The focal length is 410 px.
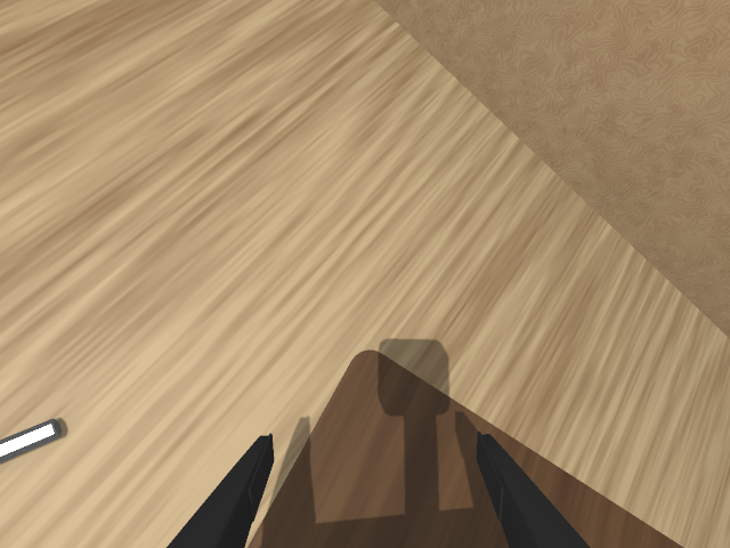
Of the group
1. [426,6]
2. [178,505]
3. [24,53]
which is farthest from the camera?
[426,6]

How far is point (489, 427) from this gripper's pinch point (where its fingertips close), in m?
0.11

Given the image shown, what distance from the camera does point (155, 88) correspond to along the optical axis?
8.79 inches

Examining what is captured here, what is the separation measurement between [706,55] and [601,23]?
93 mm

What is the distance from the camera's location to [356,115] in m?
0.26

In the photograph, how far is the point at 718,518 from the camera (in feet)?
0.85

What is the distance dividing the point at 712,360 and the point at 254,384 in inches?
12.64

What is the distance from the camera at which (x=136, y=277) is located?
19.5cm

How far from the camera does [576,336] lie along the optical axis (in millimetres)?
265

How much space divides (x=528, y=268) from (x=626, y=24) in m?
0.28

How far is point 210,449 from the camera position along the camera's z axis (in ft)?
0.61

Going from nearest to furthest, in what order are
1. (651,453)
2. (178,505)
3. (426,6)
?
1. (178,505)
2. (651,453)
3. (426,6)

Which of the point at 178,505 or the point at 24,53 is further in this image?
the point at 24,53

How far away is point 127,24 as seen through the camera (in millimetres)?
228

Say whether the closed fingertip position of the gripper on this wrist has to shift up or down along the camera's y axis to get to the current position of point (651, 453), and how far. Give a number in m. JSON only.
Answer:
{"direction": "down", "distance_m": 0.054}

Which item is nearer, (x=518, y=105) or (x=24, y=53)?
(x=24, y=53)

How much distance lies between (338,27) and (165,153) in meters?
0.14

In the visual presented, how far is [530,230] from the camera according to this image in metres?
0.28

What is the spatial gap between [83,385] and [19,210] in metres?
0.09

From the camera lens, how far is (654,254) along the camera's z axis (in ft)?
1.74

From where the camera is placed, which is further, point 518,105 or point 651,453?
point 518,105

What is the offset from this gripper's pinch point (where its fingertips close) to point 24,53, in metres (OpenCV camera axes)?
(-0.176, -0.171, 0.066)

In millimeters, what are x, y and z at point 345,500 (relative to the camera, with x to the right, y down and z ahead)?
(-10, 109, 196)

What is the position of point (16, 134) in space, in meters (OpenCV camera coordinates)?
(-0.167, -0.067, 0.196)

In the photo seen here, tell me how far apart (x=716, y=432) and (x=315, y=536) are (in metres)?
0.28

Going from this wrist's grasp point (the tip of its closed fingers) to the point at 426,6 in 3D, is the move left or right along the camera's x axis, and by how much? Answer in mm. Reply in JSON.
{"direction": "right", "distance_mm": 69}

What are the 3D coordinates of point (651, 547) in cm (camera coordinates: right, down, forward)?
(16.8, 16.0, 24.0)
